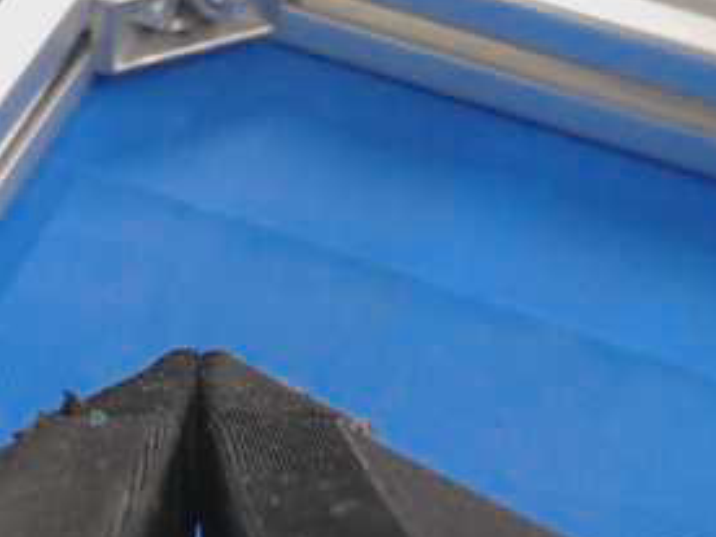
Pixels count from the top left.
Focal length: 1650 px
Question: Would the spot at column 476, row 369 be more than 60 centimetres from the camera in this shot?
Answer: no

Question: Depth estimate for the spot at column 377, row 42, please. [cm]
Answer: 32.7

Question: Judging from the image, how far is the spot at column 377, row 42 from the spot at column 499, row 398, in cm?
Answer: 8.1

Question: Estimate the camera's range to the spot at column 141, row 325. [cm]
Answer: 28.4

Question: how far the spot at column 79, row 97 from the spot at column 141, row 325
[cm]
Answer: 5.8

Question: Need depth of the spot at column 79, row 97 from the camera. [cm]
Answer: 31.8

